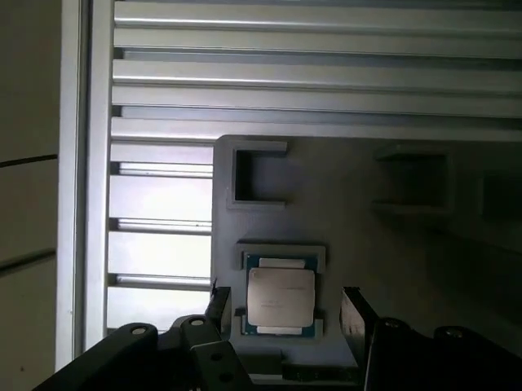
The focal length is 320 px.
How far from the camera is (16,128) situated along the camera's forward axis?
1.06 m

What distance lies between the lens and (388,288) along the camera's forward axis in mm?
216

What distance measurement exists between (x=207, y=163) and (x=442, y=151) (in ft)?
0.47

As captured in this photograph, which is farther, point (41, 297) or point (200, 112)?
point (41, 297)

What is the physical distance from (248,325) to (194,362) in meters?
0.13

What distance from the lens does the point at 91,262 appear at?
0.23 m

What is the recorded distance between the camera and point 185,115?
224 mm

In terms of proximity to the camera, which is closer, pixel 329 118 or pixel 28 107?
pixel 329 118

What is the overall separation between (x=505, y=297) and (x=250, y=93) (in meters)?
0.22

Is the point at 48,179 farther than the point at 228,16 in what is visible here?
Yes

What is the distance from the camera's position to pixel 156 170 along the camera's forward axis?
0.741ft

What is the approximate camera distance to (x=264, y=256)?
0.21 meters

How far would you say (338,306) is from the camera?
218 mm

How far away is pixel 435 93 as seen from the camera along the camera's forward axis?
218 mm

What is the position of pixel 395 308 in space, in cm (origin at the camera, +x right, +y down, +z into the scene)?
(9.1, 7.4, 21.7)

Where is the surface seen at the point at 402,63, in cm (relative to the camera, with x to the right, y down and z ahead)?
(9.7, -9.3, 21.9)

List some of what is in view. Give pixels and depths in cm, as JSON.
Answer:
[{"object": "cpu", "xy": [281, 296], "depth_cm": 20.3}]

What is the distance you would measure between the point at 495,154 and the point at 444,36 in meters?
0.09
